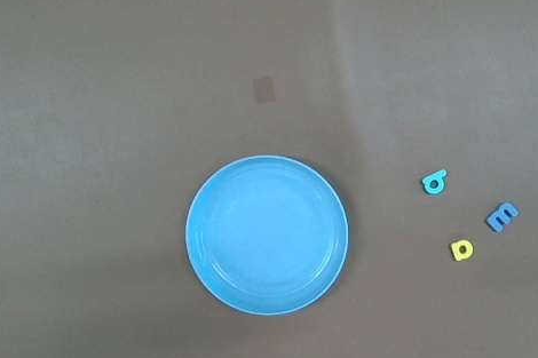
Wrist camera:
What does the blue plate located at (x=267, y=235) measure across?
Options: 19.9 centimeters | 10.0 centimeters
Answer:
19.9 centimeters
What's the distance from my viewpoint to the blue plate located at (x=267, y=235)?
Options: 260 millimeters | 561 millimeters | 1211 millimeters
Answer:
561 millimeters
